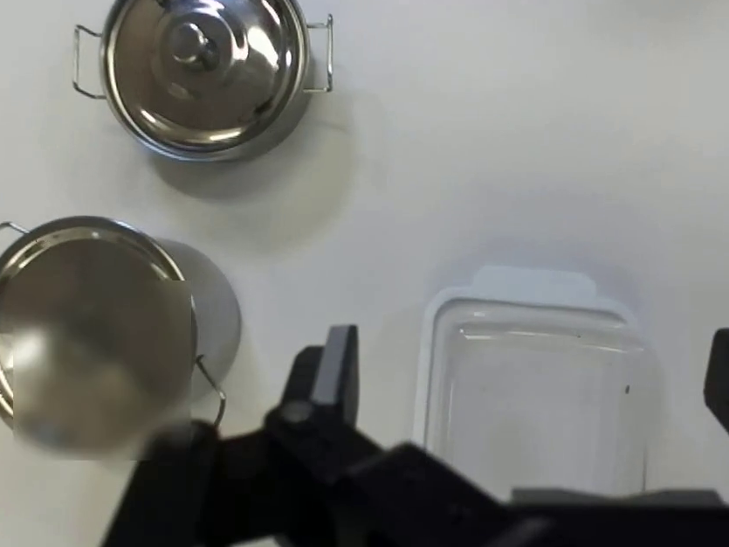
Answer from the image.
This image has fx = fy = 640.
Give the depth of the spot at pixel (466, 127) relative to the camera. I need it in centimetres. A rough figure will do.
32
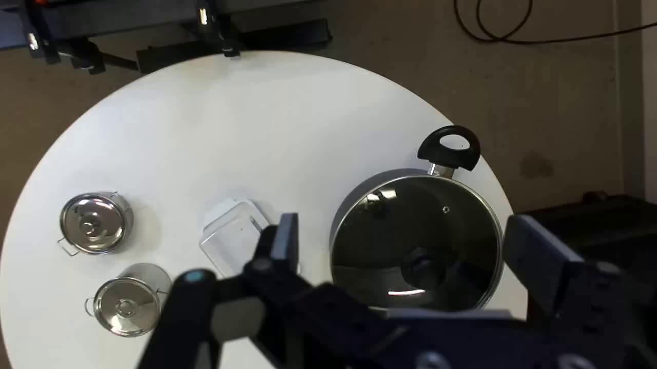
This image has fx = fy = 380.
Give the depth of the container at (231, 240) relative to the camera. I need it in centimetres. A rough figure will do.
62
